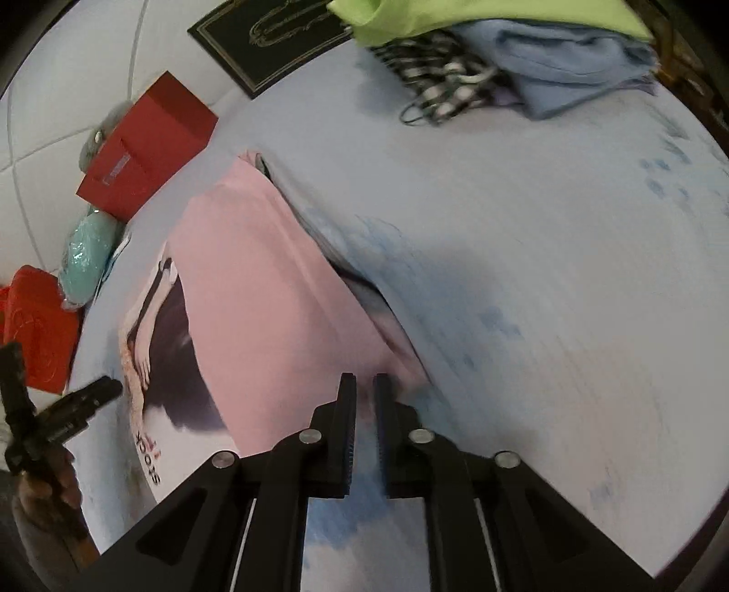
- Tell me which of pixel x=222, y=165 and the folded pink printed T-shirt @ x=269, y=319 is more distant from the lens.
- pixel x=222, y=165
